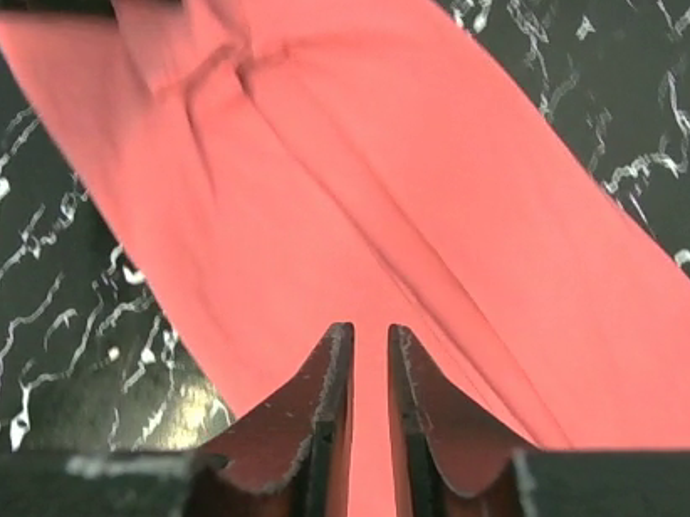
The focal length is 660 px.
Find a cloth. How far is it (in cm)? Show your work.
Location: (308, 156)
Opposite edges: (183, 337), (523, 95)
Apparent size = √((523 - 183)² + (337 - 95)²) = 417 px
True size ≈ 25.6 cm
Depth = focal length · true size / apparent size = 660 · 25.6 / 417 = 40.5 cm
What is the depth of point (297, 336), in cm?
38.6
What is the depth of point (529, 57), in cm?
42.8
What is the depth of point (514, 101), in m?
0.414
